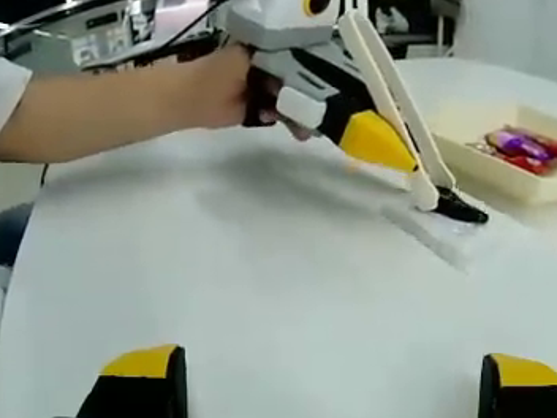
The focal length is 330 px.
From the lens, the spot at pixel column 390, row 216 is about 22.0 cm away.
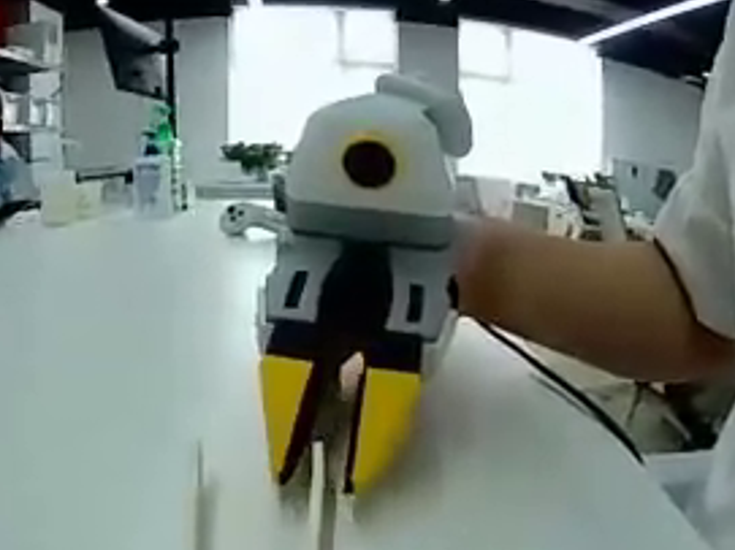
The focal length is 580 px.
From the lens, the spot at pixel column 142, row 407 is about 25.5 cm away.
